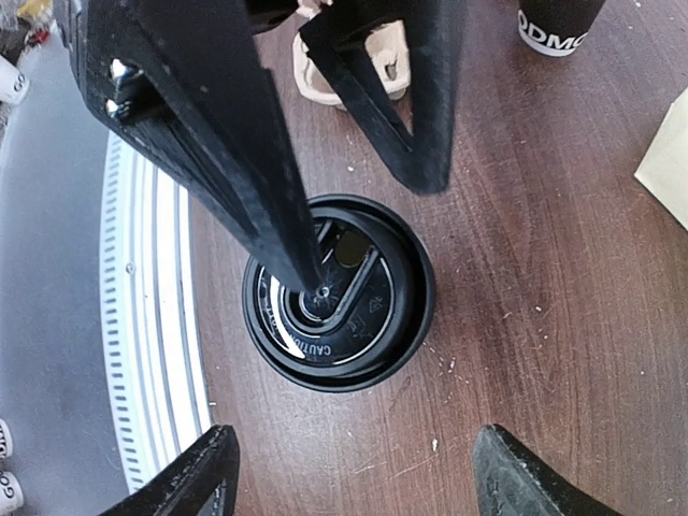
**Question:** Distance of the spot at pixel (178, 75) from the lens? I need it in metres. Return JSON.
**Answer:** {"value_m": 0.045}

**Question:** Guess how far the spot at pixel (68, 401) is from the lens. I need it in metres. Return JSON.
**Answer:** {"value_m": 0.314}

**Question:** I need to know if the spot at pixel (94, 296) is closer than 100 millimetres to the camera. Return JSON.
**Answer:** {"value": false}

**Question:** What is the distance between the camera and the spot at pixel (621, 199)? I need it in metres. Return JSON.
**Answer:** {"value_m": 0.237}

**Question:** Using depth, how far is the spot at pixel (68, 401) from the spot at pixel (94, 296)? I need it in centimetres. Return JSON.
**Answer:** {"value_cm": 13.7}

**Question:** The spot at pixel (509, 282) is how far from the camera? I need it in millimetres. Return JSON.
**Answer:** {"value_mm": 249}

